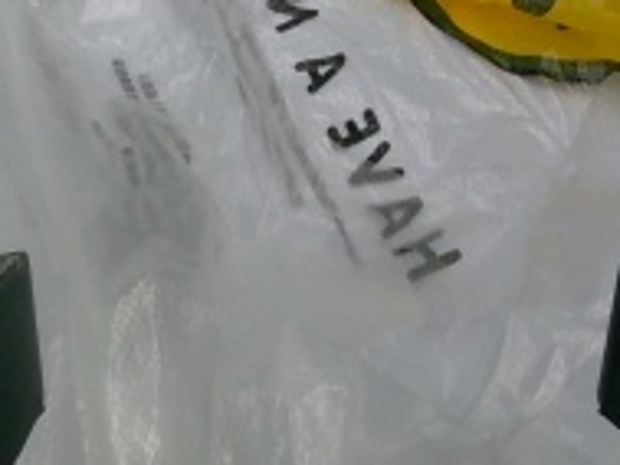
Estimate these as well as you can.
Is the spot at (451, 378) nearer the camera than the spot at (198, 8), or is it the reverse? the spot at (451, 378)
Estimate the real-world distance between the spot at (569, 450) and the spot at (198, 8). A rough figure will do. Say it as you would aloud. one hundred fifty-three millimetres
What's the range from the camera to the spot at (569, 450)? A rough figure will do. Say it as you would aloud. one hundred thirty-one millimetres
